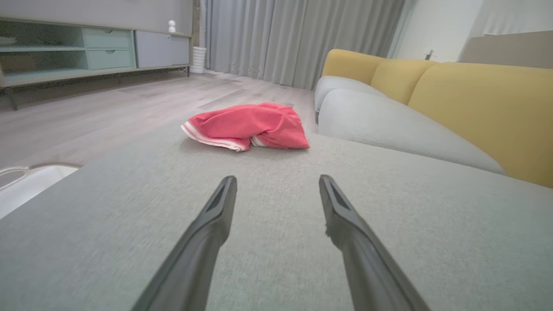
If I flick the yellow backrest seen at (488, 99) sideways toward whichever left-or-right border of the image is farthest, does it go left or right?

left

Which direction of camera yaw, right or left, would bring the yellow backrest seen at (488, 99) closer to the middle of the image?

right

